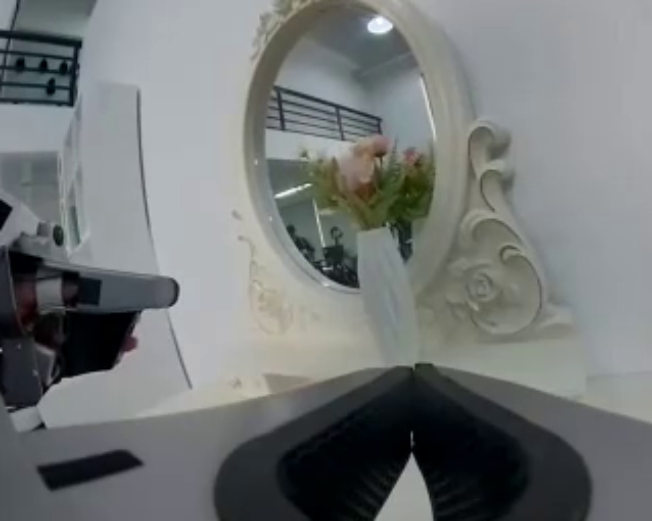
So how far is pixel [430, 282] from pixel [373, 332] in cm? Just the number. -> 11.7
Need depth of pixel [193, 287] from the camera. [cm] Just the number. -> 111.8
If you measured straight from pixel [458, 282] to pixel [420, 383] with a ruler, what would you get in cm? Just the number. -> 37.4
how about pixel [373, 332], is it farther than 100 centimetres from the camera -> Nope
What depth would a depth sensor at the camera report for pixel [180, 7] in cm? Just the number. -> 92.7
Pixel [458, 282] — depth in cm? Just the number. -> 43.4
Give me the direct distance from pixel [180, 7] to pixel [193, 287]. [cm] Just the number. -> 101.5
